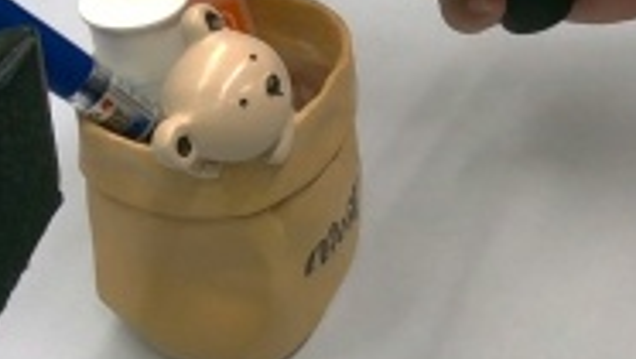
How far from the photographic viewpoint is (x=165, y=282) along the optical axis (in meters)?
0.191

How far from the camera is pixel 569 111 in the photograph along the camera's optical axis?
290 mm

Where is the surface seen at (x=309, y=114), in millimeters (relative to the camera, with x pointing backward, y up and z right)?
(-173, 15, -2)

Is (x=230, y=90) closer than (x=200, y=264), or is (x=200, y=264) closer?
(x=230, y=90)

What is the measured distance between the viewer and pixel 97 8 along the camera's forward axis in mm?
168

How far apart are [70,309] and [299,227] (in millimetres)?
89

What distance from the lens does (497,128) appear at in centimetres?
28.5

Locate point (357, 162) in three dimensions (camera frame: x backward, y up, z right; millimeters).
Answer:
(-213, 5, 11)

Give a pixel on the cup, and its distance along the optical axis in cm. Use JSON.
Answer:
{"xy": [223, 234], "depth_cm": 17.7}

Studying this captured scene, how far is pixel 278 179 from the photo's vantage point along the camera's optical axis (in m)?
0.172

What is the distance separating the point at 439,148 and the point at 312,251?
0.325 ft

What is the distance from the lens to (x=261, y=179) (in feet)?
0.554

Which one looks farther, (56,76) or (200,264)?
(200,264)

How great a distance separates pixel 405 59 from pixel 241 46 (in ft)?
0.589

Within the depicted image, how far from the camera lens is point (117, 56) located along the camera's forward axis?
0.549 ft

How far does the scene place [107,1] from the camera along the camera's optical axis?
6.70 inches

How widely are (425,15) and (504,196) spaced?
0.121m

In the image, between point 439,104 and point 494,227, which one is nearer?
point 494,227
